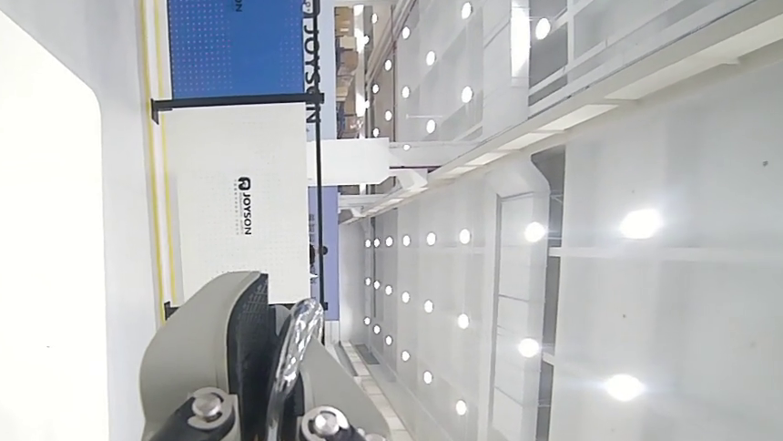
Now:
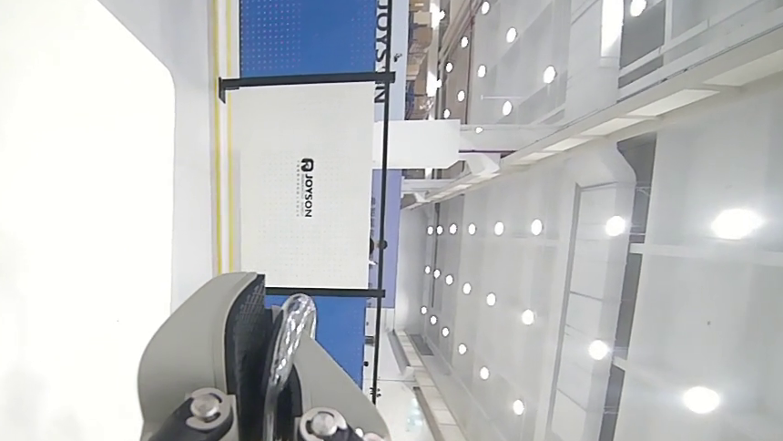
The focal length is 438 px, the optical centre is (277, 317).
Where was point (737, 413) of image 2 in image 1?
[658, 398]
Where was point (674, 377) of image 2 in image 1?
[598, 369]
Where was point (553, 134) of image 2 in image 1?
[473, 149]
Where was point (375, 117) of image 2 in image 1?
[308, 137]
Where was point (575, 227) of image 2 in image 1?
[499, 235]
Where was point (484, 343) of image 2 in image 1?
[425, 348]
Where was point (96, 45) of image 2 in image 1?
[13, 67]
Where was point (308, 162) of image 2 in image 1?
[245, 181]
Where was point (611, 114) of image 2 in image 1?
[524, 129]
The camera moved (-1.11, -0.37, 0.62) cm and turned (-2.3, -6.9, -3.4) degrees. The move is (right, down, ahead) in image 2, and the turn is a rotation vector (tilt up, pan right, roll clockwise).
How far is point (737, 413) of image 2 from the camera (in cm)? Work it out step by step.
Same point in image 1: (658, 398)
Lens distortion: too large to triangulate
Depth by eye ≈ 455.3 cm
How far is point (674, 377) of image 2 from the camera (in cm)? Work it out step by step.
Same point in image 1: (598, 369)
Lens distortion: too large to triangulate
Depth by eye ≈ 531.5 cm
